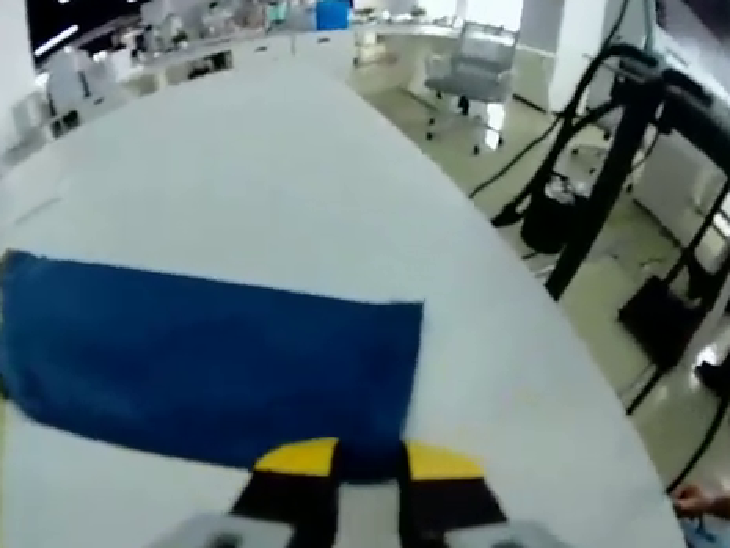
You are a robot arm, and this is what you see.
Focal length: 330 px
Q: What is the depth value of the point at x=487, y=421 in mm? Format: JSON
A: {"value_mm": 129}
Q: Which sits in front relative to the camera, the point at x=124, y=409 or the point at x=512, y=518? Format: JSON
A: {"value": "point at x=512, y=518"}
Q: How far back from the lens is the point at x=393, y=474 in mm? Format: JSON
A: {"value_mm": 114}
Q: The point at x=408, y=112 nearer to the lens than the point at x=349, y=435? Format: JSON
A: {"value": false}
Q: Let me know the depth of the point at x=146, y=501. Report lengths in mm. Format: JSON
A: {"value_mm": 96}
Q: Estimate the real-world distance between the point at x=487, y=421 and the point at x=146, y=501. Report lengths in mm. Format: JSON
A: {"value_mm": 160}
